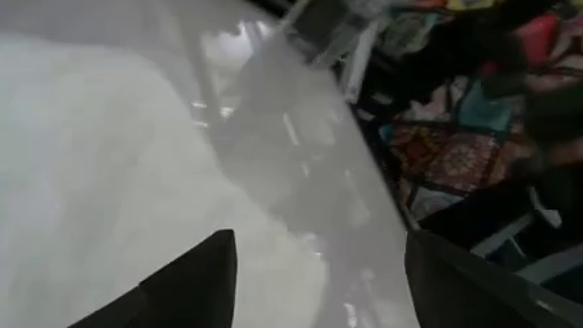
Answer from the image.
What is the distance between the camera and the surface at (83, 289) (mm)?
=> 208 mm
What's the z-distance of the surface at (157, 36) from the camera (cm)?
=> 37.3 cm
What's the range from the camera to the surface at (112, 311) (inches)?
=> 2.6 in
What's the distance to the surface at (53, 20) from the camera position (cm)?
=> 30.1 cm
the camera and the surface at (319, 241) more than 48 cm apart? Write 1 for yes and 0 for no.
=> 0
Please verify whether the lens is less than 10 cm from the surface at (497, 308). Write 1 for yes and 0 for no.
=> 1
